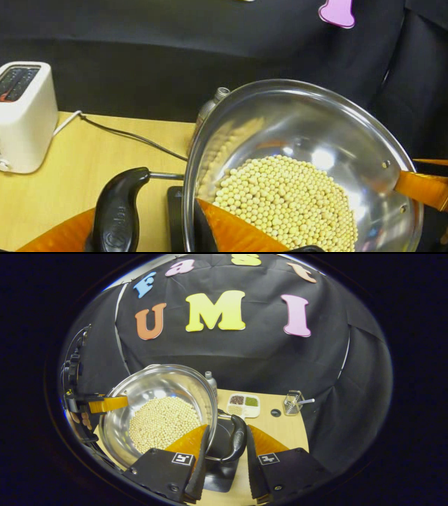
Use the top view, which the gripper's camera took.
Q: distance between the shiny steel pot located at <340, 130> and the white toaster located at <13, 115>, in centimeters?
approx. 42.3 centimeters
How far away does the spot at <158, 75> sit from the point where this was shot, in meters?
approx. 0.602 meters
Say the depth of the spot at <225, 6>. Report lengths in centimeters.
approx. 54.3 centimeters
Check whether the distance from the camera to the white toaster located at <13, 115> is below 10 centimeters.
no
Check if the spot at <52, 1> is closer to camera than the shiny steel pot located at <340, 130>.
no
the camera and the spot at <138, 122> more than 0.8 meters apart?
no
